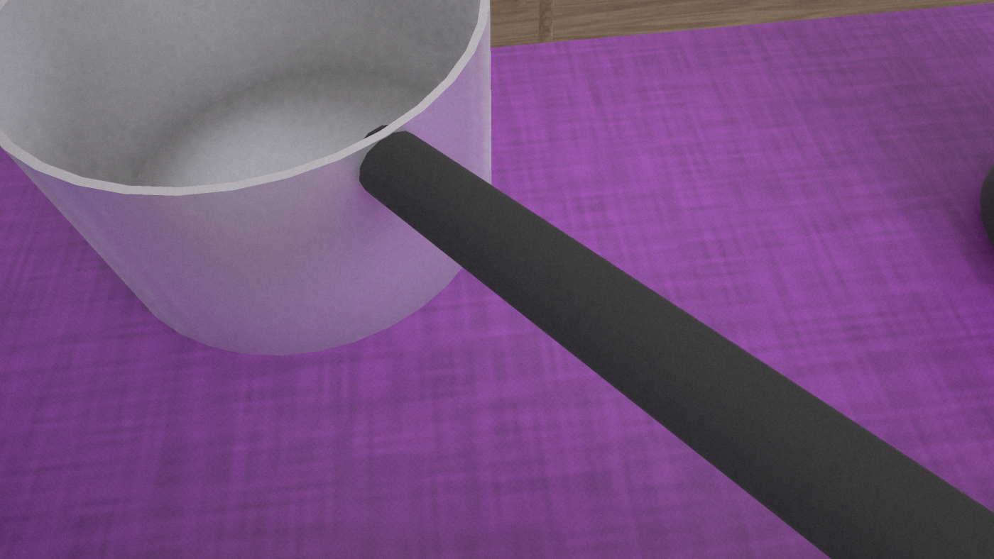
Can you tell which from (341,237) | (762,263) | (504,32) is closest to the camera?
(341,237)

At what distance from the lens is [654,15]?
173.6cm

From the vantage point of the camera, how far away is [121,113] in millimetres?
300

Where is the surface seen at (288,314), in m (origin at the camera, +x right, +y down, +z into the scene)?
(-0.073, 0.012, 0.241)

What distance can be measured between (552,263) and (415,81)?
0.216 metres

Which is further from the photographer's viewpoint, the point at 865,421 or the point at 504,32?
the point at 504,32

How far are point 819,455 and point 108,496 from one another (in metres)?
0.226

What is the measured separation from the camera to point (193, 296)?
0.232m

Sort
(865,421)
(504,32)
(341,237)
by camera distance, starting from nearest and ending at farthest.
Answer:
(341,237) < (865,421) < (504,32)

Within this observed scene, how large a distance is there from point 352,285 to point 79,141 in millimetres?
134

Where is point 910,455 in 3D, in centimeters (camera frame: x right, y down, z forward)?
(14.2, 6.0, 23.7)

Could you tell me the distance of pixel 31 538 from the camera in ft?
0.750

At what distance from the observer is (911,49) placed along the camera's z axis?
1.172 ft

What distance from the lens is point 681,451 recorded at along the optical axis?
0.786 ft

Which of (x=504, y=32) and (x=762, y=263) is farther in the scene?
(x=504, y=32)

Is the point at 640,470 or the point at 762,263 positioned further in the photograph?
the point at 762,263

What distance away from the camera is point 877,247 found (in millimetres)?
286

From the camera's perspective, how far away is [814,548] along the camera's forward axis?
0.220m

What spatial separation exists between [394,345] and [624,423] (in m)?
0.091

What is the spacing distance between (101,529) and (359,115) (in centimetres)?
20.4

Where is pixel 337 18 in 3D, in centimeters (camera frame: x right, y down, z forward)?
(-7.6, -12.4, 32.8)

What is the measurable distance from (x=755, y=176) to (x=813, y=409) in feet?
0.689

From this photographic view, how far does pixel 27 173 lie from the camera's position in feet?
0.668
